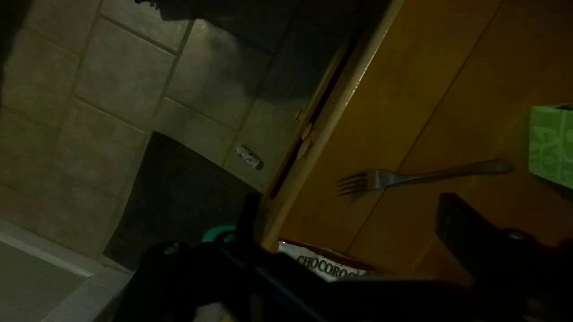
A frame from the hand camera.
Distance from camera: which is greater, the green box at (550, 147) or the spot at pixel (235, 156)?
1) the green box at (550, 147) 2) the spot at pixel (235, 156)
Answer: 2
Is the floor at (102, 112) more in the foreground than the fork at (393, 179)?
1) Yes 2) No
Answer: 2
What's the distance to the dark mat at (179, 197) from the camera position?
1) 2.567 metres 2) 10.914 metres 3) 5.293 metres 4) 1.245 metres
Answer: 4
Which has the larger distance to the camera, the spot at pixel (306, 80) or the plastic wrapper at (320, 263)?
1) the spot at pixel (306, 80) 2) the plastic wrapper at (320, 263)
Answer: 1
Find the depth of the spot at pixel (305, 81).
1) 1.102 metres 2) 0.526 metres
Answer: 1
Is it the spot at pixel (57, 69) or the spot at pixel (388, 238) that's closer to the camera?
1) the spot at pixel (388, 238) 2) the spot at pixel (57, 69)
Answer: 1
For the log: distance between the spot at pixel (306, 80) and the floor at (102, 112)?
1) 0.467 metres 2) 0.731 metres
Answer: 2
